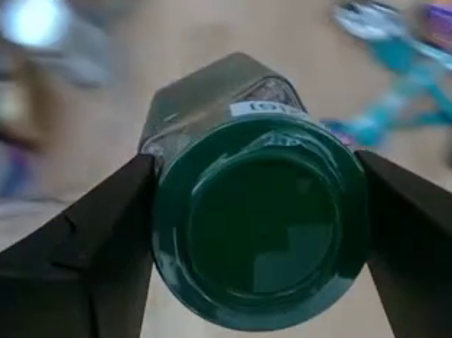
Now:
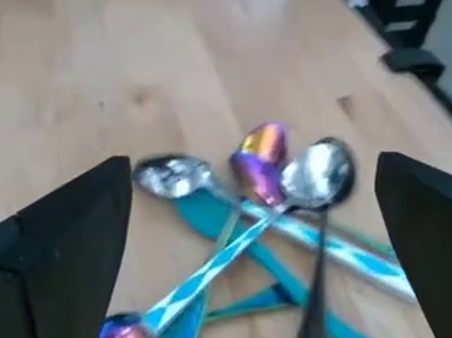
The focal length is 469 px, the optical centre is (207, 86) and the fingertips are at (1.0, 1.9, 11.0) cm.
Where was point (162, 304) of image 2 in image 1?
[358, 116]
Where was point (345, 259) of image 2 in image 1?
out of view
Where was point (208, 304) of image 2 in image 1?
[390, 118]
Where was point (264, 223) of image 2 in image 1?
[442, 64]
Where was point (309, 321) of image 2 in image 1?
out of view
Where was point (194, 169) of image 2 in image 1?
[384, 16]
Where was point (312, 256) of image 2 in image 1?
out of view
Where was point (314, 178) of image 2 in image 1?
out of view
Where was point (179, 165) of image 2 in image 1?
[371, 11]
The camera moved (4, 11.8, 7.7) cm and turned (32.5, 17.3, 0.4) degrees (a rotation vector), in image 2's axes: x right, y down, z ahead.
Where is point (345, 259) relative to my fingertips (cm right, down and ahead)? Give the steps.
Match in image 1: out of view, so can't triangulate
Depth by eye ≈ 28.6 cm
Right of the camera = (x − centre x) × depth ÷ focal length = (345 − 207) × 28.6 ÷ 469 = 8.4 cm
Down from the camera = (y − centre y) × depth ÷ focal length = (259 − 86) × 28.6 ÷ 469 = 10.5 cm
Offset = (right, down, depth) − fingertips = (8.4, 10.5, 28.6) − (1.0, 1.9, 11.0) = (7.4, 8.6, 17.6) cm
Between the fingers? no
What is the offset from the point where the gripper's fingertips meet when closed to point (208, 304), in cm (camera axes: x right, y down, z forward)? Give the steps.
Match in image 1: (390, 118)
Lens distortion: small
Without the rotation = (390, 118) rotated by (-32.5, -17.3, -0.4) degrees = (260, 417)
Shift in y = 417 − 304 = 113 px
Pixels from centre = 417 − 86 = 331 px
Depth = (focal length × move down − pixels from centre × move ahead) ÷ shift = (469 × 11.8 − 331 × 7.7) ÷ 113 = (5534.2 − 2548.7) ÷ 113 = 2985.5 ÷ 113 = 26.4 cm
Right of the camera = (x − centre x) × depth ÷ focal length = (208 − 207) × 26.4 ÷ 469 = 0.1 cm
Down from the camera = (y − centre y) × depth ÷ focal length = (304 − 86) × 26.4 ÷ 469 = 12.3 cm
Offset = (right, down, depth) − fingertips = (0.1, 12.3, 26.4) − (1.0, 1.9, 11.0) = (-0.9, 10.4, 15.4) cm
Between the fingers? no
